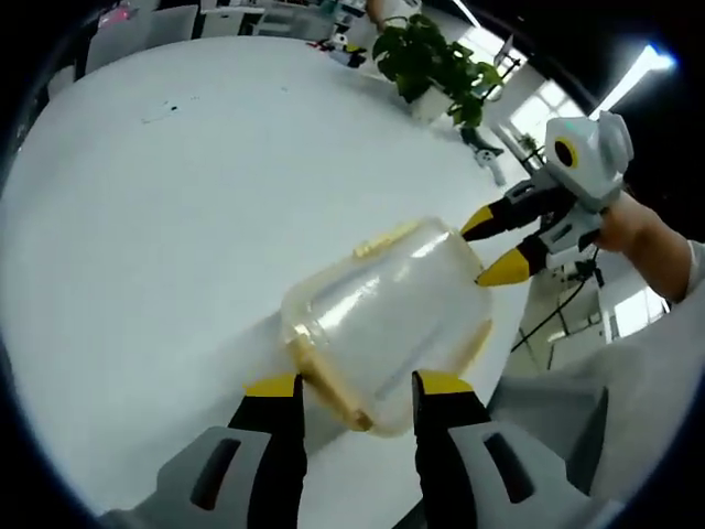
Measured in 3D, the distance from the spot at column 552, row 276 to the white table located at column 164, row 220 is 4252 mm.
From the viewpoint of this photo, the spot at column 500, row 116 is 3387 mm away.
Looking at the white table located at column 164, row 220 and the spot at column 442, row 78, what sits nearer the lens is the white table located at column 164, row 220.
The camera depth at the spot at column 170, row 333 is 129 mm.
